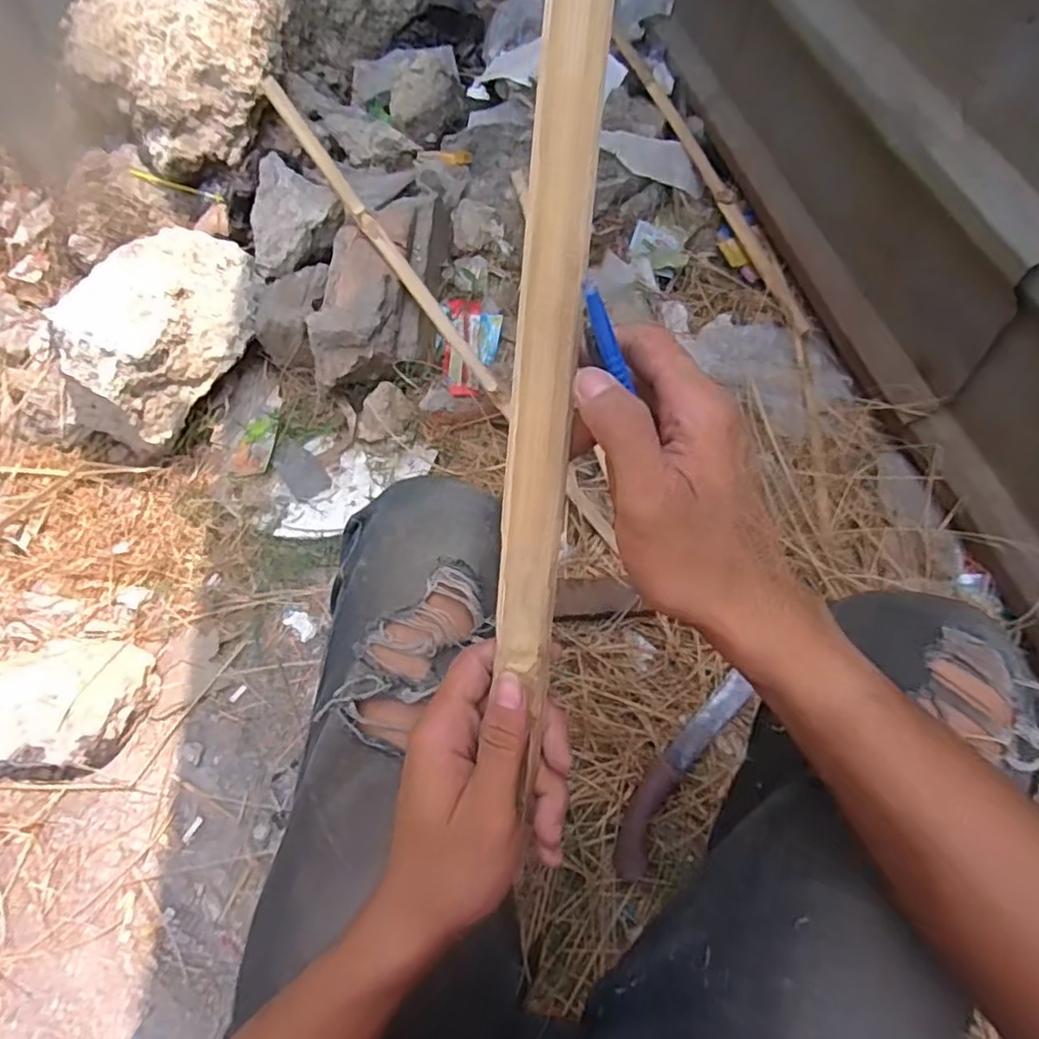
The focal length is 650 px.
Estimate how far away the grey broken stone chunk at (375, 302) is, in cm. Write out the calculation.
Edge pixels: (394, 200), (364, 382)
Actual size ≈ 28.9 cm
Size in the image = sqrt((394 - 364)^2 + (382 - 200)^2) = 184 px
Depth = focal length * actual size / size in the image = 650 * 28.9 / 184 = 102.1 cm
